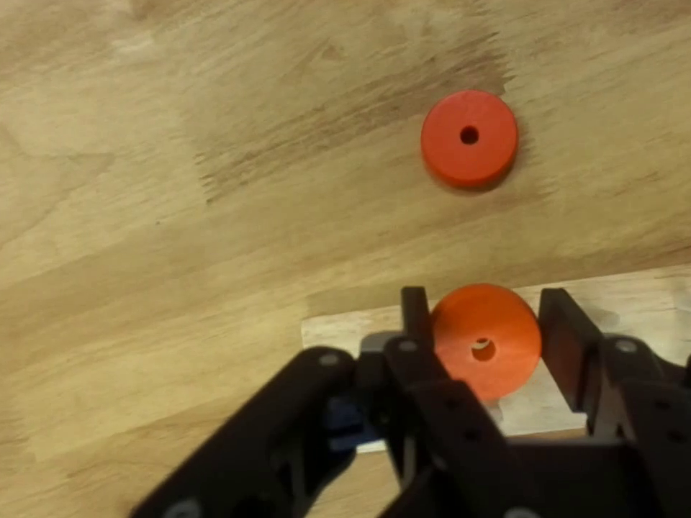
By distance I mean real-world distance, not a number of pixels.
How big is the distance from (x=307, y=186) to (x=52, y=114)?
0.393 ft

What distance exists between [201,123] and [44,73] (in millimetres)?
77

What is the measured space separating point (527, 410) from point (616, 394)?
109mm

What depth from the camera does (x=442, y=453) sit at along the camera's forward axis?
8.3cm

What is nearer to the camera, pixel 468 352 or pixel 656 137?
pixel 468 352

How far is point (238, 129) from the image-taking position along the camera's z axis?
227 millimetres

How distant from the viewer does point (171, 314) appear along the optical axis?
230 millimetres

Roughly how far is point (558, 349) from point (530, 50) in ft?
0.409

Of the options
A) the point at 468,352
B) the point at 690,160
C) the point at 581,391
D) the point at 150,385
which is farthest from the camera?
the point at 150,385

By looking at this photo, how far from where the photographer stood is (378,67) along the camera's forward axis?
0.217 m

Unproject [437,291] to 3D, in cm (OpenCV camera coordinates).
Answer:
(3.7, 1.3, 20.9)

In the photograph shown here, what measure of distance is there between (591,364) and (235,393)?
14.8cm

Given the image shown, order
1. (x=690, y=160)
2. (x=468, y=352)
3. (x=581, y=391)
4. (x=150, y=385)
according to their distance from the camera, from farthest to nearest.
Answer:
(x=150, y=385) > (x=690, y=160) > (x=468, y=352) > (x=581, y=391)

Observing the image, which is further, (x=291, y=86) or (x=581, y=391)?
(x=291, y=86)

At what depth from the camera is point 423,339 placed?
12.9 cm

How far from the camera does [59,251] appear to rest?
24.0cm

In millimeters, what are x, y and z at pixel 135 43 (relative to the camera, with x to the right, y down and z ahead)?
(-90, -93, 237)

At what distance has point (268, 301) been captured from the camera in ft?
0.728

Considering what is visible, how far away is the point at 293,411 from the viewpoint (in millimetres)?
102

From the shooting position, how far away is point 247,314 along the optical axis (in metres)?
0.223

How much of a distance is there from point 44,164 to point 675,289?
0.873 ft

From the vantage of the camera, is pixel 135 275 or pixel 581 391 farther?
pixel 135 275

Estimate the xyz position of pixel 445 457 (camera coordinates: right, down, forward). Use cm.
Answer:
(1.6, 3.1, 8.2)
